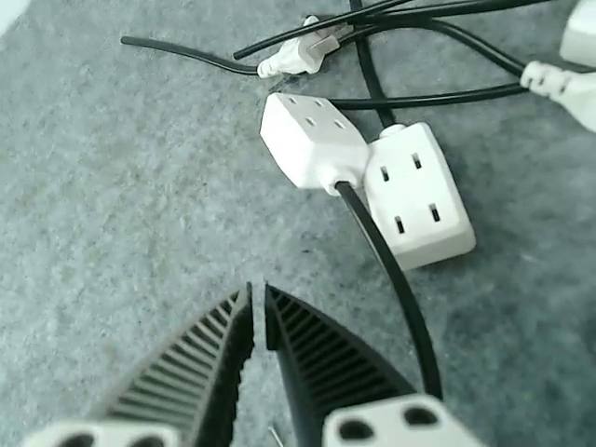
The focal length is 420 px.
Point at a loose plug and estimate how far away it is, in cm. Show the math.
Pixel: (298, 58)
Opposite edges: (292, 38), (302, 72)
Apparent size = sqrt((302 - 292)^2 + (72 - 38)^2) = 35 px
Physical size: about 1.6 cm
Depth = focal length * physical size / apparent size = 420 * 1.6 / 35 = 19.2 cm
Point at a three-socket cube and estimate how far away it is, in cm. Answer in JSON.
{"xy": [312, 140], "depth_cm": 15.2}
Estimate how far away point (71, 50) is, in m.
0.32
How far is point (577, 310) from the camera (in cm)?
13.3
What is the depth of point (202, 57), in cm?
24.5
